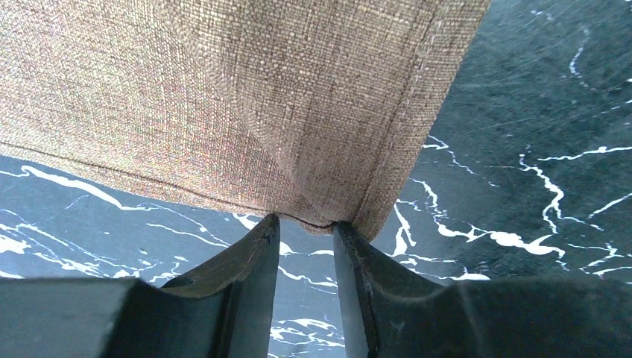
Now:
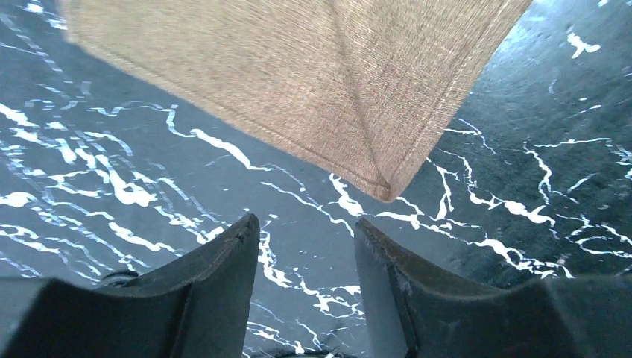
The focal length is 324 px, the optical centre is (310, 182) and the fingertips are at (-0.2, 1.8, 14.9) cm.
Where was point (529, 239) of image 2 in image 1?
[526, 272]
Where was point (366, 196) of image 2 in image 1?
[291, 234]
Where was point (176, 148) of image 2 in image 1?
[16, 190]
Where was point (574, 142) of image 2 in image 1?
[607, 150]
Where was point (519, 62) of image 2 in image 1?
[514, 20]
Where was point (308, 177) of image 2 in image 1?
[205, 215]
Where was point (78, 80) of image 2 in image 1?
out of view
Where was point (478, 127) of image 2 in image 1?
[442, 138]
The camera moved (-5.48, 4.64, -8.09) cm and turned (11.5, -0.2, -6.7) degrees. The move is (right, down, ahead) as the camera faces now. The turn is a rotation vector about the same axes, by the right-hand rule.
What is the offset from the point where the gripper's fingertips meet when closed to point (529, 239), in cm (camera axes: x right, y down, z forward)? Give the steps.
Same point in image 1: (526, 272)
Lens distortion: small
Corrected for the turn = (526, 272) rotated by (-11.5, 0.2, 6.7) degrees = (530, 376)
Shift in y = 376 - 239 = 137 px
Pixels from centre = 376 - 182 = 194 px
Depth = (focal length * move down - pixels from centre * move ahead) / shift = (324 * 4.64 - 194 * (-8.09)) / 137 = (1503.36 - (-1569.46)) / 137 = 3072.82 / 137 = 22.4 cm
Right of the camera: about 15.4 cm
Down from the camera: about 4.1 cm
Offset = (right, down, depth) - fingertips = (15.4, 4.1, 22.4) - (-0.2, 1.8, 14.9) = (15.6, 2.3, 7.5) cm
Would the fingertips close on that exact spot? no
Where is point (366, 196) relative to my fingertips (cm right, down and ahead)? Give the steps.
Same point in image 1: (291, 234)
Lens distortion: small
Corrected for the turn = (291, 234) rotated by (-11.5, 0.2, 6.7) degrees = (281, 301)
Shift in y = 301 - 196 = 105 px
Pixels from centre = 301 - 182 = 119 px
Depth = (focal length * move down - pixels from centre * move ahead) / shift = (324 * 4.64 - 119 * (-8.09)) / 105 = (1503.36 - (-962.71)) / 105 = 2466.07 / 105 = 23.5 cm
Right of the camera = (x - centre x) * depth / focal length = (366 - 310) * 23.5 / 324 = 4.1 cm
Down from the camera = (y - centre y) * depth / focal length = (196 - 182) * 23.5 / 324 = 1.0 cm
Offset = (right, down, depth) - fingertips = (4.1, 1.0, 23.5) - (-0.2, 1.8, 14.9) = (4.3, -0.8, 8.6) cm
Would the fingertips close on that exact spot? no
